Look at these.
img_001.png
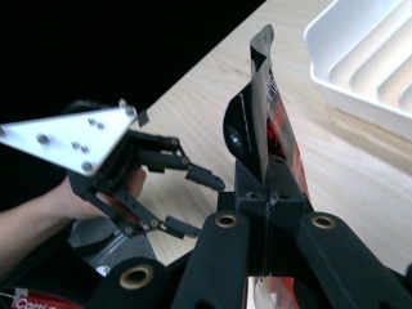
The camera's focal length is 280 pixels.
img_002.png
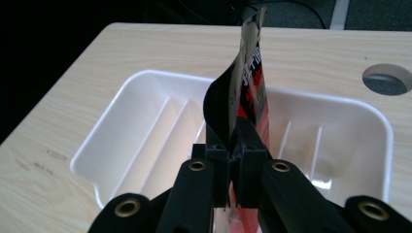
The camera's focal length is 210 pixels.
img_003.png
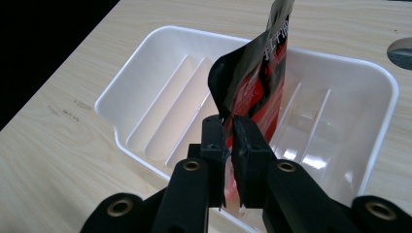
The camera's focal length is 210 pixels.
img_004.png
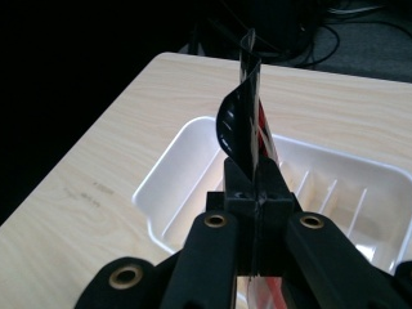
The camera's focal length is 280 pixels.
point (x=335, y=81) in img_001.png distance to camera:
27.1 cm
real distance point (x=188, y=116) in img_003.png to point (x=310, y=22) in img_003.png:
22.0 cm
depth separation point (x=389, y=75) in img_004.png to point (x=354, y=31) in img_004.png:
20.3 cm
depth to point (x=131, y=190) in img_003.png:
26.0 cm
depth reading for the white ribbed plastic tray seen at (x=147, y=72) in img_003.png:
24.6 cm
